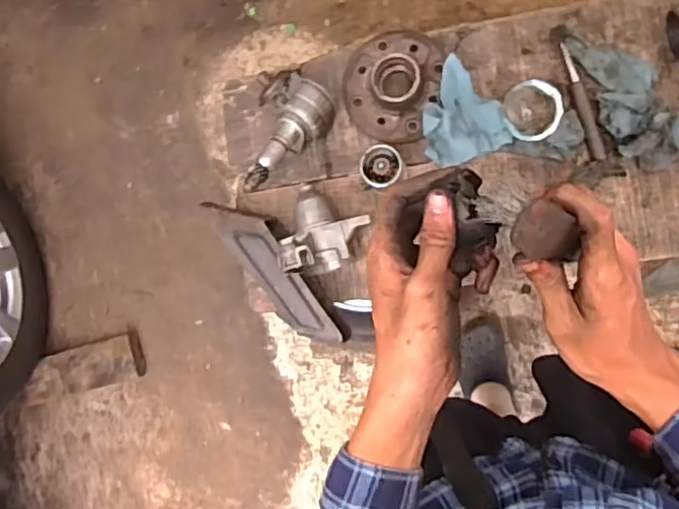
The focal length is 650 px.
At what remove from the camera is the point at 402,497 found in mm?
400

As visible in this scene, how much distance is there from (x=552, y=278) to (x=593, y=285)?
23 mm

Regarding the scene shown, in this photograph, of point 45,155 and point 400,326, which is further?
point 45,155

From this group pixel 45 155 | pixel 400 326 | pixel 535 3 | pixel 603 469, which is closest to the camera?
pixel 400 326

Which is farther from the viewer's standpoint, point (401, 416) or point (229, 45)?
point (229, 45)

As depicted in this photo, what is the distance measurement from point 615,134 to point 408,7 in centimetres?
70.8

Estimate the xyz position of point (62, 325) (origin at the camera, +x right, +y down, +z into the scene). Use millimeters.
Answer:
(-611, 157, 1437)

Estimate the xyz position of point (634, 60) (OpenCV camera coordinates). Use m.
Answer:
(0.370, -0.243, 0.816)

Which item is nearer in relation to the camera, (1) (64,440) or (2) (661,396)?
(2) (661,396)

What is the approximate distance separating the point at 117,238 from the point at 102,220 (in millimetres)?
49

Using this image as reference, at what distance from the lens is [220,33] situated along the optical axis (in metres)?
1.431

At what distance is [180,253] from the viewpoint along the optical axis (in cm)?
144.1

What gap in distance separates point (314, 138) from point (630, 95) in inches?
15.73

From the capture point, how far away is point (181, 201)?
143.7 centimetres

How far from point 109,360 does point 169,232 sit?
299mm

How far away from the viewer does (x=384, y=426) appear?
38.3 centimetres

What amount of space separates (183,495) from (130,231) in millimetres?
576

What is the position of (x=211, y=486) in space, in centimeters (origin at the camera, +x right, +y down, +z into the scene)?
(-27.1, 48.9, 137.8)

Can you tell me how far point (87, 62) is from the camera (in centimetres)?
147.4

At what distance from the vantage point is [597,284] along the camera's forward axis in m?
0.385

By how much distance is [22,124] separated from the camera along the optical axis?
147.2 centimetres

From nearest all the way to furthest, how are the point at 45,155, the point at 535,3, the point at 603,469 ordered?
the point at 603,469, the point at 535,3, the point at 45,155

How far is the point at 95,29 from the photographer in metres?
1.454
